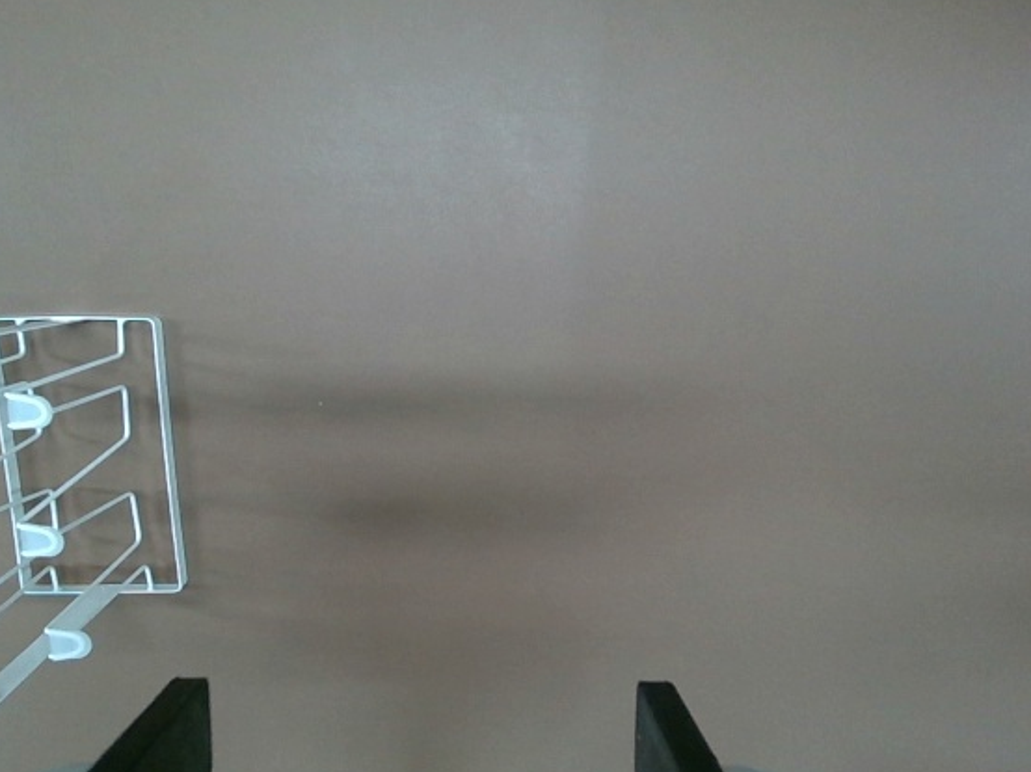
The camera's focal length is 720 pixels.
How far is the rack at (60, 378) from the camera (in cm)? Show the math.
Actual size ≈ 26.3 cm
Edge pixels: (21, 317), (32, 672)
Size in the image = √((32 − 21)² + (672 − 317)²) = 355 px
Distance = focal length × actual size ÷ size in the image = 720 × 26.3 ÷ 355 = 53.3 cm
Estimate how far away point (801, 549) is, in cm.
59.8
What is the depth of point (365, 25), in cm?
49.9
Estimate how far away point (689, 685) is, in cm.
62.8
